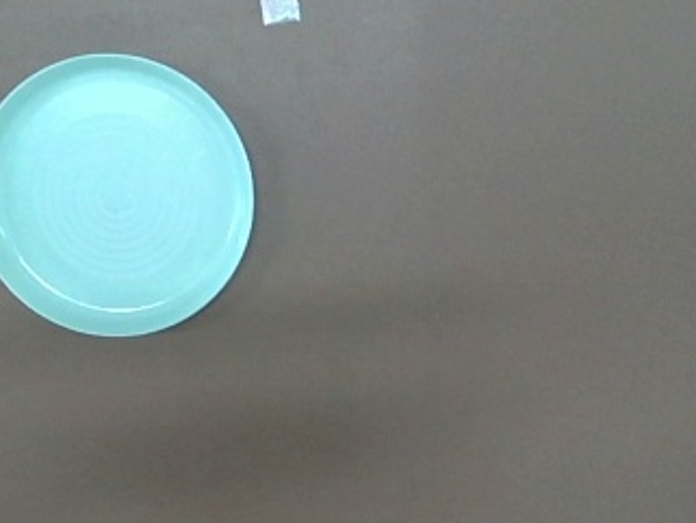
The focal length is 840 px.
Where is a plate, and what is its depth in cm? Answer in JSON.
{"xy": [113, 189], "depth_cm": 56.5}
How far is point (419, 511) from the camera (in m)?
0.625
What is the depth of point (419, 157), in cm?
56.8
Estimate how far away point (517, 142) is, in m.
0.568
